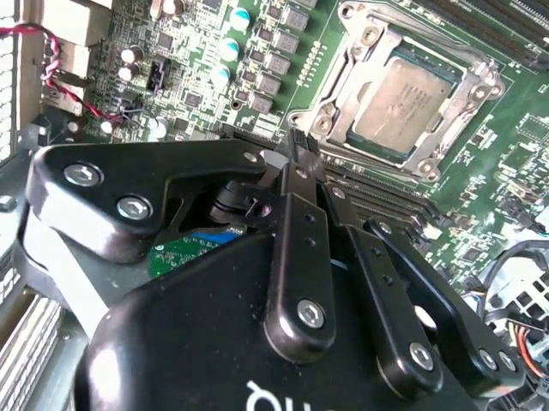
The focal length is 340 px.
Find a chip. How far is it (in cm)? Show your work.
Position in the image: (286, 42)
Edge pixels: (274, 37), (297, 46)
Size in the image = sqrt((297 - 274)^2 + (46 - 37)^2) = 25 px
Real size ≈ 1.2 cm
Distance = focal length * real size / size in the image = 340 * 1.2 / 25 = 16.3 cm
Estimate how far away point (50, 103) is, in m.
0.155
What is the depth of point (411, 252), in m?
0.123
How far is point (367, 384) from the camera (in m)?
0.068
